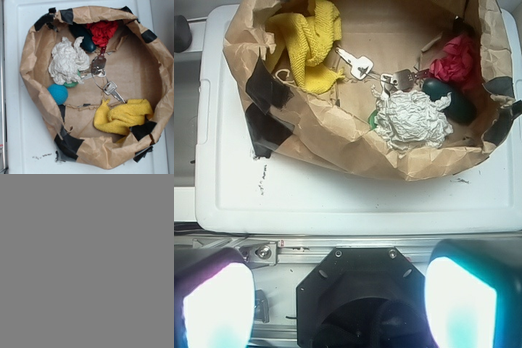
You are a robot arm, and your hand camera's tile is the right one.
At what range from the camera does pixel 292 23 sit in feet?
0.826

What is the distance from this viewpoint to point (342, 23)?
0.306m

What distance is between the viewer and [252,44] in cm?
19.7

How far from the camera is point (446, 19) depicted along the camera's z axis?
0.290 meters

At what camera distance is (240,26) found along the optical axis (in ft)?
0.647

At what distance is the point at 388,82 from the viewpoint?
0.295 m

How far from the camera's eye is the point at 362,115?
295mm

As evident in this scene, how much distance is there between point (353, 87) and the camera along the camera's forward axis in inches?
11.79

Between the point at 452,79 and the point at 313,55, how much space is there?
0.513 ft

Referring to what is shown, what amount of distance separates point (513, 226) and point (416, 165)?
21.0cm

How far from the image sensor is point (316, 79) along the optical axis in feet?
0.951

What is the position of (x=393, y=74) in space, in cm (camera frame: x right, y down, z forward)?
(5.6, -12.2, 29.7)

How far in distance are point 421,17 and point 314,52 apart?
0.147 m

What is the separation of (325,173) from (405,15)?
0.746 feet

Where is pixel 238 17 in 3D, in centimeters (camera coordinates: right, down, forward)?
(-9.6, -13.9, 19.9)

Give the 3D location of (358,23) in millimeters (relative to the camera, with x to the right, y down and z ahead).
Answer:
(13, -196, 307)
